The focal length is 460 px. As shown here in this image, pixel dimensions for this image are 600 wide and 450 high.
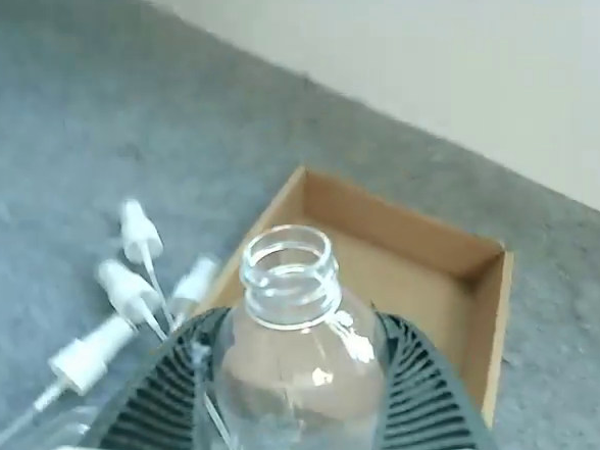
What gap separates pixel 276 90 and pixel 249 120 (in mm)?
60

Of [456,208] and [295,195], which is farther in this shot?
[456,208]

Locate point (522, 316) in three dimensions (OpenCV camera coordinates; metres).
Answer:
(0.154, 0.064, 0.314)

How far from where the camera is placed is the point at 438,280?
12.74 inches

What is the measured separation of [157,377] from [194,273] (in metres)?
0.192

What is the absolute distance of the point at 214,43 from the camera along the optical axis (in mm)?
502

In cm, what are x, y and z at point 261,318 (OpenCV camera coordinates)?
(-0.8, 2.0, 9.8)

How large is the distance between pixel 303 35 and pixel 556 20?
0.742 ft

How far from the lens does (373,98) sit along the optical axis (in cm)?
46.1

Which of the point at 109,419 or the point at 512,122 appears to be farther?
the point at 512,122

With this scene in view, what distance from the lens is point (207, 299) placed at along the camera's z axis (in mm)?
239

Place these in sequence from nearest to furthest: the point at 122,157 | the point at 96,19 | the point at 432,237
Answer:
the point at 432,237
the point at 122,157
the point at 96,19

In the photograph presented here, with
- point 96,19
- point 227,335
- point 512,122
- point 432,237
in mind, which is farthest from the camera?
point 96,19

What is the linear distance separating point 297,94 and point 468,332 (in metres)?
0.285

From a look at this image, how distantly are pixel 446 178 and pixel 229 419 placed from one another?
1.149 feet

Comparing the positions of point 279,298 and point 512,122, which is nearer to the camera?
point 279,298

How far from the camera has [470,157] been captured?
1.416 feet

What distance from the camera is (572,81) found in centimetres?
36.1

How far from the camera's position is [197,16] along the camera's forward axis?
20.25 inches

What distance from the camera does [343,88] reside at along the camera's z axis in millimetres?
472

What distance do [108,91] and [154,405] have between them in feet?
1.282

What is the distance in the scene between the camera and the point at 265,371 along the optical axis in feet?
0.317

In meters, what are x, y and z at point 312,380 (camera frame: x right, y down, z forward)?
(0.003, 0.032, 0.095)
